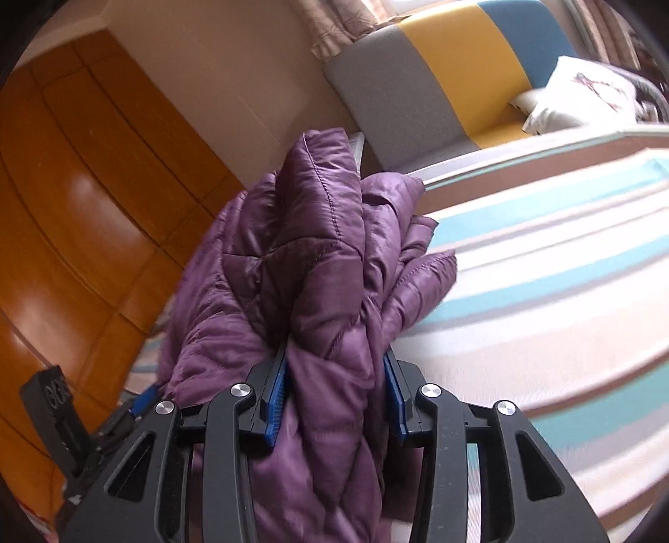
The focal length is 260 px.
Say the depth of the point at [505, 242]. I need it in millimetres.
187 mm
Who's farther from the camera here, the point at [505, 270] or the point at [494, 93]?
the point at [494, 93]
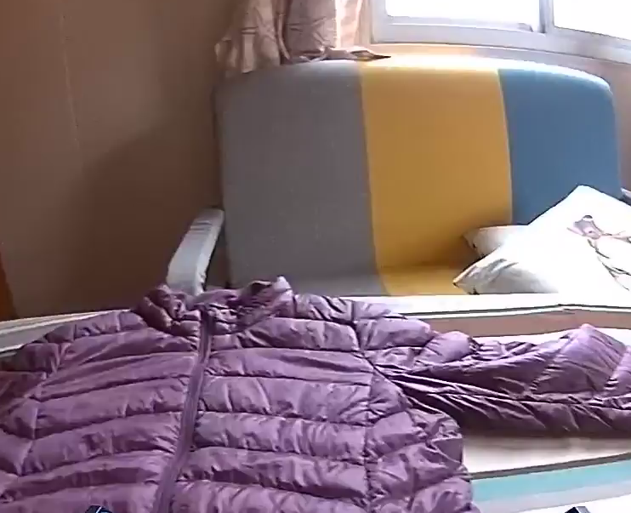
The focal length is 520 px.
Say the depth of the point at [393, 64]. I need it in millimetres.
1317 mm
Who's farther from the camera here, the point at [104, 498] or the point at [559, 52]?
the point at [559, 52]
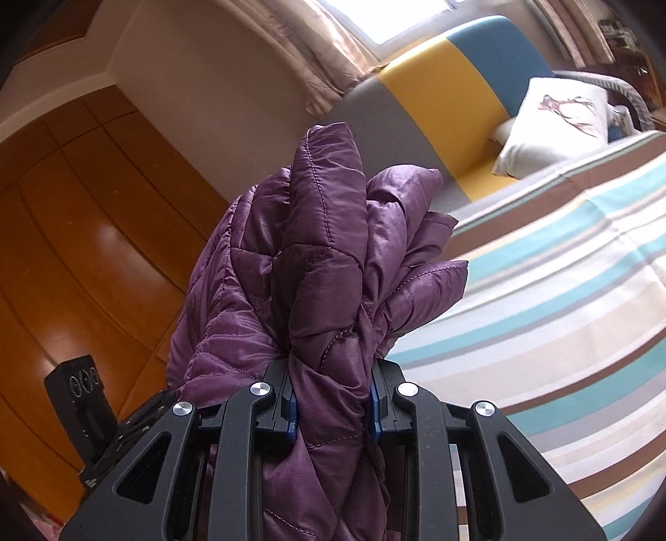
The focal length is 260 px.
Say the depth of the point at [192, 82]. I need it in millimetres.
1089 mm
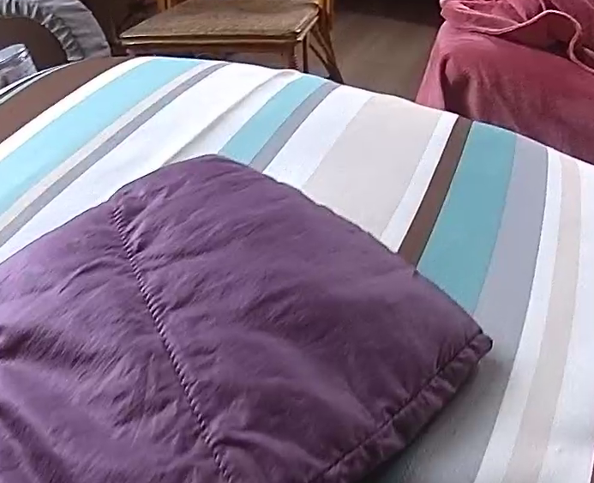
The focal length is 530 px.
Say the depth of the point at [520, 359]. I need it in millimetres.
153 mm
